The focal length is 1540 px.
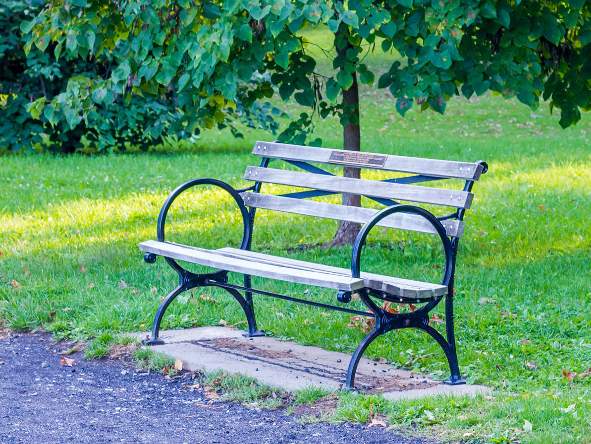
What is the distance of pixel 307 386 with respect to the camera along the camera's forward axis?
709cm

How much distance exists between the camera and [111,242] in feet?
41.8

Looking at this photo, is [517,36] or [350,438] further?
[517,36]

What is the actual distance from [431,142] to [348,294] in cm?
2098

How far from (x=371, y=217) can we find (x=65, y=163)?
50.3 feet

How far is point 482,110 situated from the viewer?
3820 cm

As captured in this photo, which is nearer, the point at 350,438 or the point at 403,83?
the point at 350,438

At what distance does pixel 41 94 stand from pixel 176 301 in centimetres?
1519

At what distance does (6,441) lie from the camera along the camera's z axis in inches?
239

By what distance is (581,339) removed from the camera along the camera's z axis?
817 centimetres

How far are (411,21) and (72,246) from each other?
4.48 meters

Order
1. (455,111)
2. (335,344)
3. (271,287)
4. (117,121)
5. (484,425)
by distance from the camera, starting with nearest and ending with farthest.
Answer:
(484,425), (335,344), (271,287), (117,121), (455,111)

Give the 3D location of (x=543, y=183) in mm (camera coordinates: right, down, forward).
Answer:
(2954, -455, 18288)

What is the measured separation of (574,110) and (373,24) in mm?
2848

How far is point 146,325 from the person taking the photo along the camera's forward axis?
8980 millimetres

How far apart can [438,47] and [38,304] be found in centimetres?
295

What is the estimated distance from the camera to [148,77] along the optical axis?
9622 mm

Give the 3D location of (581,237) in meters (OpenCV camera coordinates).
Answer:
(2.42, 0.13, 12.99)

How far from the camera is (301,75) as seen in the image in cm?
1010

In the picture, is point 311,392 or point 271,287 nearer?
point 311,392

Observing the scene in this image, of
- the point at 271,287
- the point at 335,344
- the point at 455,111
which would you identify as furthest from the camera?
the point at 455,111

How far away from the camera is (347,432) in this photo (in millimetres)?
6146

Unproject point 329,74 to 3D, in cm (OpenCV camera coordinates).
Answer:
(100, -430, 4496)
